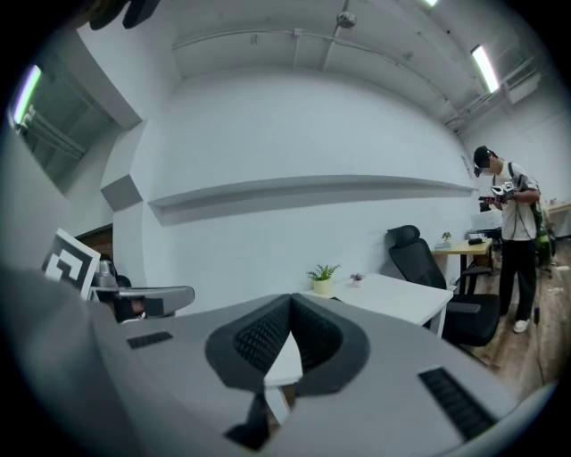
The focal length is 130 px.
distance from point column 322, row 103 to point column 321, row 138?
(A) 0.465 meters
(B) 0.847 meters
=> A
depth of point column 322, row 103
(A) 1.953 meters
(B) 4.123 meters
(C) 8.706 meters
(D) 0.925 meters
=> D
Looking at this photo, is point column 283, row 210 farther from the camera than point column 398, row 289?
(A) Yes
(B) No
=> A
